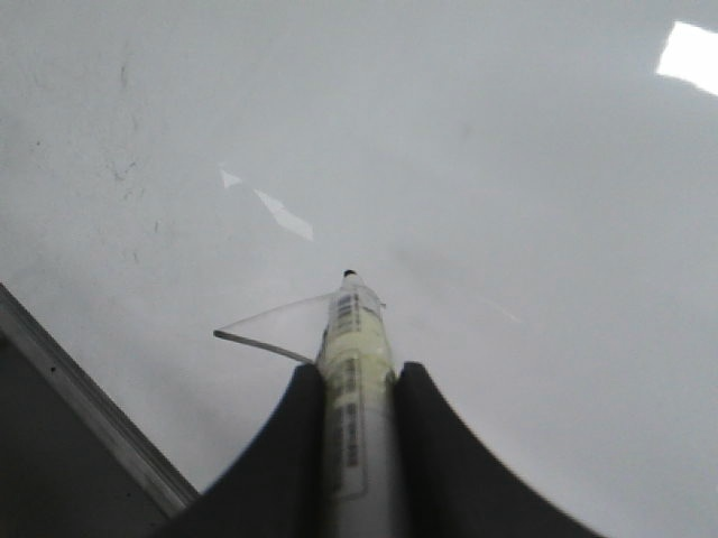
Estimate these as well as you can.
farther from lens, point column 166, row 434 or point column 624, row 278 ... point column 166, row 434
farther from lens, point column 353, row 131 or point column 310, row 441 ... point column 353, row 131
farther from lens, point column 478, row 62 or point column 237, row 276 ... point column 237, row 276
